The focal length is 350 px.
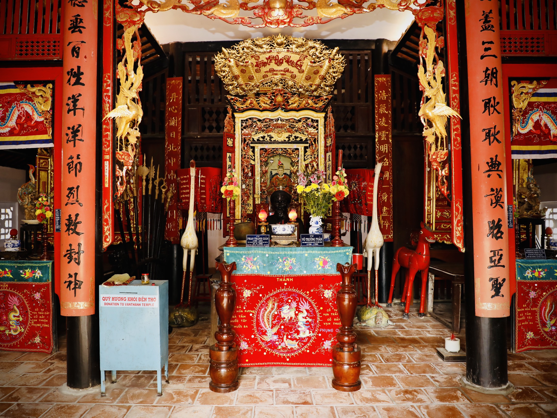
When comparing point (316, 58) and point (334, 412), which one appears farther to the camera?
point (316, 58)

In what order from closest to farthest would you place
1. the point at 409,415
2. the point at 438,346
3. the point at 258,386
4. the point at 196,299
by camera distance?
the point at 409,415 → the point at 258,386 → the point at 438,346 → the point at 196,299

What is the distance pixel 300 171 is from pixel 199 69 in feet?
8.32

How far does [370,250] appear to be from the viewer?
487 centimetres

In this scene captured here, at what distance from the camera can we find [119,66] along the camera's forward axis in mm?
3204

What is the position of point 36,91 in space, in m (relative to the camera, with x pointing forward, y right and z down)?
(3.21, -2.24, -1.09)

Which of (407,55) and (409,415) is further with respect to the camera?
(407,55)

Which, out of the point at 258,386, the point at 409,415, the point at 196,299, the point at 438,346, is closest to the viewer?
the point at 409,415

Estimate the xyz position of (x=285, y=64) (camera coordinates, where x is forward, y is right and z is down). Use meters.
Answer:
(5.32, 0.10, -2.20)

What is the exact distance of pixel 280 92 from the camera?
536 centimetres

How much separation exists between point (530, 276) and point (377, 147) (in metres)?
2.84

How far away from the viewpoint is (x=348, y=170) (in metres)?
5.47

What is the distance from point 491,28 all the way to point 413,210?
134 inches

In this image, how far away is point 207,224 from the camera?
5468 mm

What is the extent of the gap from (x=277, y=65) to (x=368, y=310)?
3798 millimetres

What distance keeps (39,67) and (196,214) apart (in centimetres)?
262

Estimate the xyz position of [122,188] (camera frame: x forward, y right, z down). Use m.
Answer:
(3.21, -1.45, -0.19)

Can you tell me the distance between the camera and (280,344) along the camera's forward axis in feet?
10.7

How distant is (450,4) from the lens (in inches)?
124

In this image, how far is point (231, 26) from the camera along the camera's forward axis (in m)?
5.50

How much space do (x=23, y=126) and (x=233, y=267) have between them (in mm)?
2431

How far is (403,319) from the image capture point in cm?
488
